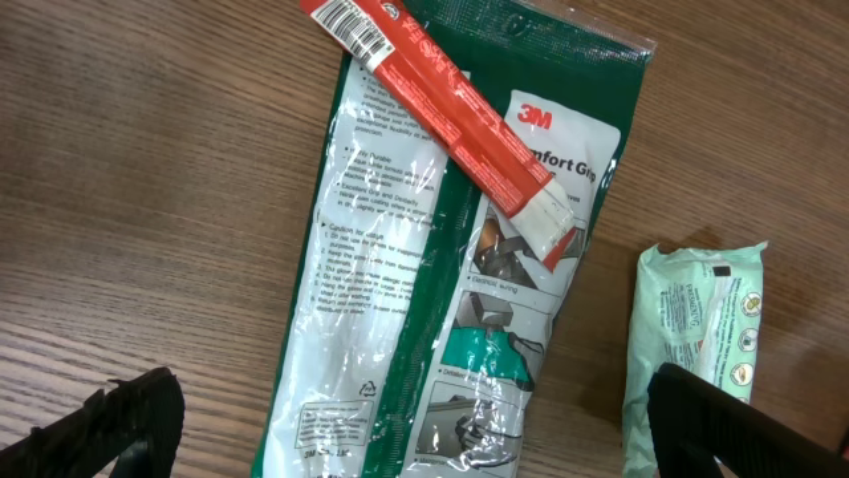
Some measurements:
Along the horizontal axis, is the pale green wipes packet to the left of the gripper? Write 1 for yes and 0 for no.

0

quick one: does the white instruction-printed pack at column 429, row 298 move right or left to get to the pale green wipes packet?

Right

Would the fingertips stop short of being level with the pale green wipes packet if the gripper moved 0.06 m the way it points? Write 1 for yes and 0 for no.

1

